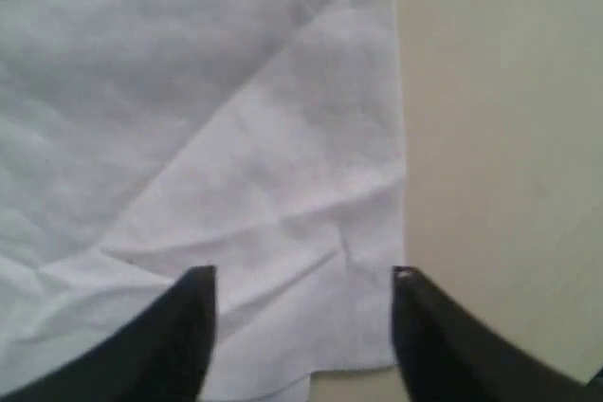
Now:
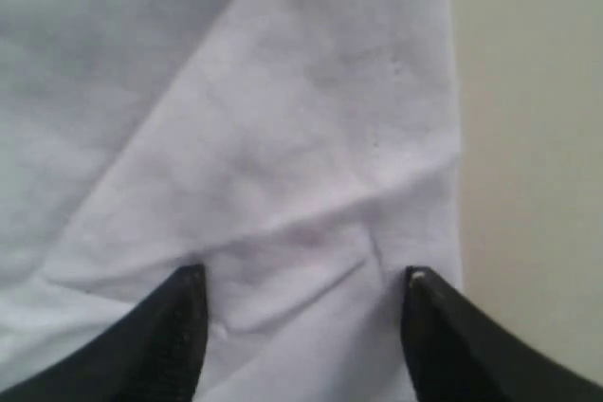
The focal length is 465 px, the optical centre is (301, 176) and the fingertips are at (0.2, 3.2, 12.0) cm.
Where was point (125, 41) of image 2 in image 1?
[182, 84]
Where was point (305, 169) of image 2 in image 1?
[299, 180]
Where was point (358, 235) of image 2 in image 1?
[332, 232]
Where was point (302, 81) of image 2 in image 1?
[301, 120]
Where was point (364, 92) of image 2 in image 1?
[342, 130]
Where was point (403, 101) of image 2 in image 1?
[367, 139]
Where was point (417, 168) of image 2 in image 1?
[376, 185]
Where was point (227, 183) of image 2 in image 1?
[243, 188]
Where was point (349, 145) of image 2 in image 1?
[330, 166]
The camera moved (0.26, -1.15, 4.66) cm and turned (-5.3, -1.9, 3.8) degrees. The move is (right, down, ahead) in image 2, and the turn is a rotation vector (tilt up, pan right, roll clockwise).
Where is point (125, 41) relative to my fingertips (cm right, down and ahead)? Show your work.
Match in image 1: (182, 84)
Lens distortion: small
With the camera's turn undone = (182, 84) rotated by (5.3, 1.9, -3.8) degrees = (189, 47)
Disparity in x = 189 - 125 = 64 px
Pixels from centre = 189 - 301 = -112 px
Depth = (focal length * move right - pixels from centre * move ahead) / disparity = (465 * 0.26 - (-112) * 4.66) / 64 = (120.9 - (-521.92)) / 64 = 642.82 / 64 = 10.0 cm
Right of the camera = (x - centre x) * depth / focal length = (125 - 301) * 10.0 / 465 = -3.8 cm
Down from the camera = (y - centre y) * depth / focal length = (41 - 176) * 10.0 / 465 = -2.9 cm
From the fingertips = (right, down, depth) - fingertips = (-3.8, -2.9, 10.0) - (0.2, 3.2, 12.0) = (-4.0, -6.1, -2.0) cm
Between the fingers? no
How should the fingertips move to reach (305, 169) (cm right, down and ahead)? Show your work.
Match in image 1: (299, 180)
Lens distortion: small
With the camera's turn undone = (299, 180) rotated by (5.3, 1.9, -3.8) degrees = (313, 137)
Disparity in y = 137 - 169 = -32 px
Pixels from centre = 137 - 176 = -39 px
Depth = (focal length * move down - pixels from centre * move ahead) / disparity = (465 * (-1.15) - (-39) * 4.66) / (-32) = (-534.75 - (-181.74)) / (-32) = -353.01 / (-32) = 11.0 cm
Right of the camera = (x - centre x) * depth / focal length = (305 - 301) * 11.0 / 465 = 0.1 cm
Down from the camera = (y - centre y) * depth / focal length = (169 - 176) * 11.0 / 465 = -0.2 cm
From the fingertips = (right, down, depth) - fingertips = (0.1, -0.2, 11.0) - (0.2, 3.2, 12.0) = (-0.1, -3.4, -1.0) cm
Between the fingers? no
